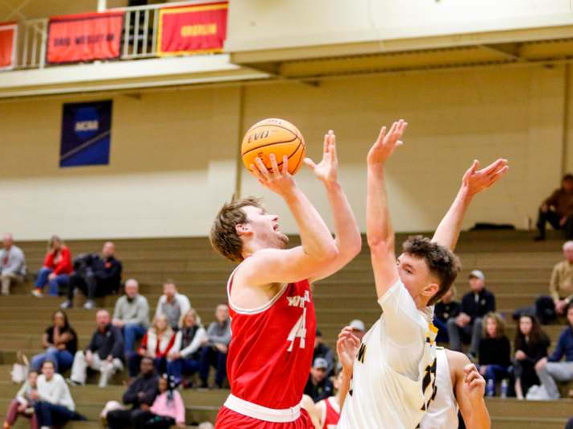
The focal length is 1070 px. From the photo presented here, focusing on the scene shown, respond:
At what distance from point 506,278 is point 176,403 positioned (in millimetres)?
5595

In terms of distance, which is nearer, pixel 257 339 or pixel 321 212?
pixel 257 339

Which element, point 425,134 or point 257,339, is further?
point 425,134

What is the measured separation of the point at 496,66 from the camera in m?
19.1

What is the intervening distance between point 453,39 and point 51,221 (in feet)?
35.7

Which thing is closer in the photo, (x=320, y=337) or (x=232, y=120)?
(x=320, y=337)

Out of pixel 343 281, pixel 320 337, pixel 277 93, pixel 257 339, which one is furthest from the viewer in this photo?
pixel 277 93

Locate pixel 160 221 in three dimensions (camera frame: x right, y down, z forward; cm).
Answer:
(-264, 15, 2243)

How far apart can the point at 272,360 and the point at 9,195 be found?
804 inches

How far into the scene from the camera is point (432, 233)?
19322 millimetres

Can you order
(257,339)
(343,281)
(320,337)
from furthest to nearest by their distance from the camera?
(343,281), (320,337), (257,339)

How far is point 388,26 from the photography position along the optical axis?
1696 cm

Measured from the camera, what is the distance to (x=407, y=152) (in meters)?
20.1

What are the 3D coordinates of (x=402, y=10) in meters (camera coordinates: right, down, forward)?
(1.82, -3.21, 16.77)

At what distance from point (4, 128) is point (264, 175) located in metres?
21.1

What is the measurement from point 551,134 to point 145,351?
8136 mm

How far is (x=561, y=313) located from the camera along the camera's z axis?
1425 cm

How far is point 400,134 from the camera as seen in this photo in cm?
448

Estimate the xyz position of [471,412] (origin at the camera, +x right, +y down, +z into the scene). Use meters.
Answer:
(0.83, 0.90, 4.83)

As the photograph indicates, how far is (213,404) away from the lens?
14.5 m

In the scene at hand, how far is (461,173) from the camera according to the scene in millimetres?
19402

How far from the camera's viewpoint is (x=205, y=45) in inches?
774

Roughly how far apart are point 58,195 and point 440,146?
8.86m
